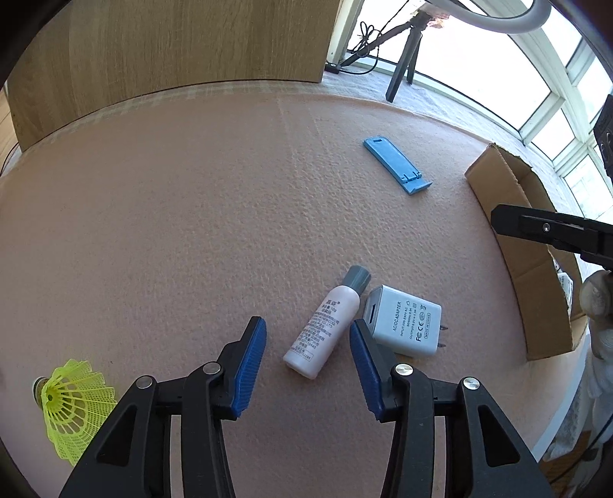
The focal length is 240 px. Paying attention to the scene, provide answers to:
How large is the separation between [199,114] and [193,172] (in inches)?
3.68

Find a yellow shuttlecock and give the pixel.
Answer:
[75, 406]

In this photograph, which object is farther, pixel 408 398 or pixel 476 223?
pixel 476 223

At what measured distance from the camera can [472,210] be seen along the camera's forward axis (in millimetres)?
220

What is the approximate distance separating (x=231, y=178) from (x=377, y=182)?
0.125 metres

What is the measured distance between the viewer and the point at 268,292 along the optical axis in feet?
0.455

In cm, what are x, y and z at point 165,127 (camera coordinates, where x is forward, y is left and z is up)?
(18.0, 14.6, 13.7)

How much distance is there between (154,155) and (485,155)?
1.159 feet

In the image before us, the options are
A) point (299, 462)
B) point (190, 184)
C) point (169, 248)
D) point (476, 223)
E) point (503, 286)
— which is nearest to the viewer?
point (299, 462)

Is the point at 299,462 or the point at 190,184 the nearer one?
the point at 299,462

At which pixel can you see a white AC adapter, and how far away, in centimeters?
(406, 326), 12.3 centimeters

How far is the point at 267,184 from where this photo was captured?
0.171m

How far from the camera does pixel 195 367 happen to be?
0.111m

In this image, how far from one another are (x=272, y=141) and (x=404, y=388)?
0.678 feet

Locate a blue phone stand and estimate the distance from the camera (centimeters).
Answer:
(397, 165), 20.8 centimeters

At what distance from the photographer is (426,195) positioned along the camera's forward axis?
207mm

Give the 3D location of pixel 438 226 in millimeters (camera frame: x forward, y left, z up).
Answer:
(193, -120, 32)

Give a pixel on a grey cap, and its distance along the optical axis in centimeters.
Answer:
(357, 279), 13.9 centimeters

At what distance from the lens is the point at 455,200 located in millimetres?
218

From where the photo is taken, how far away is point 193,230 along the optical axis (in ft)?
0.471

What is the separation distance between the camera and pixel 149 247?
0.433 ft
